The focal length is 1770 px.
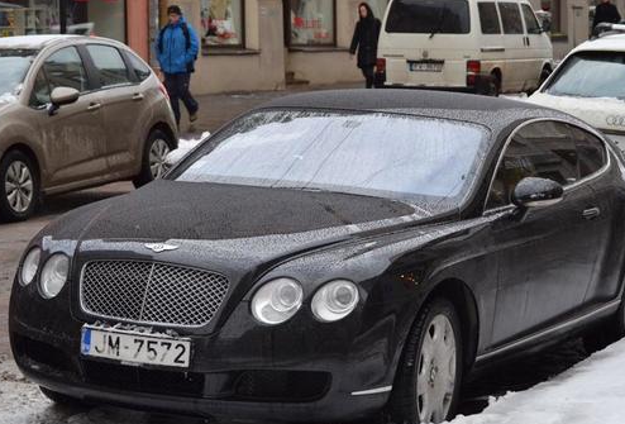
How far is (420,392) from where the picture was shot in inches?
270

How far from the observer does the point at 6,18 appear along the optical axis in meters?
26.6

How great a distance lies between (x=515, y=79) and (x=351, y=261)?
2421 centimetres

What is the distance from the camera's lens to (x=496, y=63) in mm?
29482

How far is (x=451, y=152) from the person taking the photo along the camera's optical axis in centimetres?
781

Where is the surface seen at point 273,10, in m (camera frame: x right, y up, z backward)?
(-0.72, 3.74, -32.96)

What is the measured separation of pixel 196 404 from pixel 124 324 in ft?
1.35

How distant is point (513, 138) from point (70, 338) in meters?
2.36

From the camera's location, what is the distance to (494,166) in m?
7.77

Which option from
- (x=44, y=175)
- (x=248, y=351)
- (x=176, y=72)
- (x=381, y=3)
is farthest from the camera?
(x=381, y=3)

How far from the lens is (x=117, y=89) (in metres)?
16.0

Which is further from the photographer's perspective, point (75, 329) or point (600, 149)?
point (600, 149)

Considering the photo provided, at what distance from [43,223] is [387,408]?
26.7 feet

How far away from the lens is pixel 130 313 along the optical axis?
6.67 meters

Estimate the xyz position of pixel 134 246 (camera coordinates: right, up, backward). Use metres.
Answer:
(-0.68, -0.13, -6.79)

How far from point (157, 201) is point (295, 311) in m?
1.18

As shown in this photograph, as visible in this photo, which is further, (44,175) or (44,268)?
(44,175)

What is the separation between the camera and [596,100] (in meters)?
12.2

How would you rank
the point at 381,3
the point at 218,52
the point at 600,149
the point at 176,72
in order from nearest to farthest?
the point at 600,149 → the point at 176,72 → the point at 218,52 → the point at 381,3

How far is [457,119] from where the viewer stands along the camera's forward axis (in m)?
8.05

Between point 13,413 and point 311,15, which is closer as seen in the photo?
point 13,413

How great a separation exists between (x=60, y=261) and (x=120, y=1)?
74.0ft

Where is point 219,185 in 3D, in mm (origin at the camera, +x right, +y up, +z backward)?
(-406, 116, -7725)
